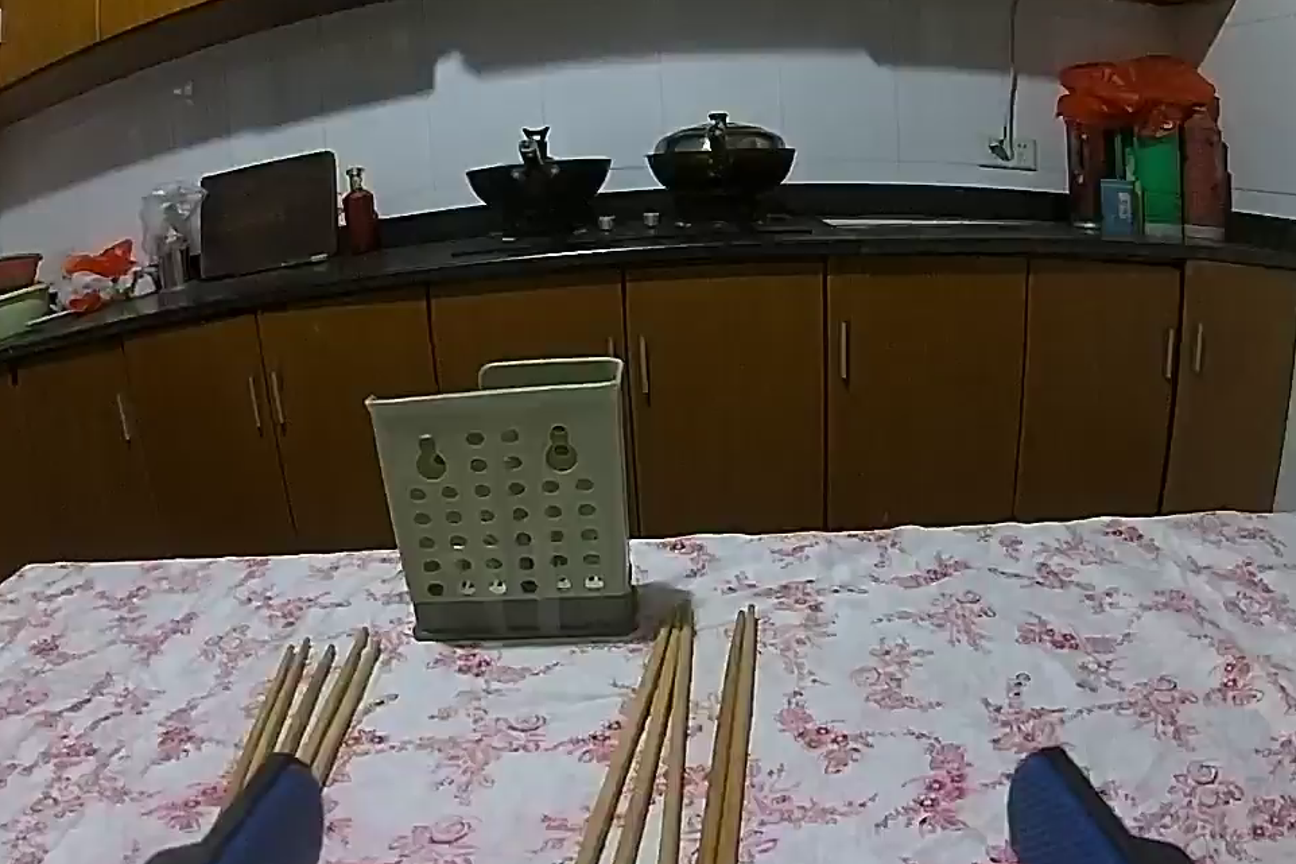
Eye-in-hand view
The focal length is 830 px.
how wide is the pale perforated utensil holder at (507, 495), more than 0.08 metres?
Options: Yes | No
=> Yes
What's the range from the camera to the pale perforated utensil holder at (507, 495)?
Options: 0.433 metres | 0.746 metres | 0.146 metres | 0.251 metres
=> 0.433 metres
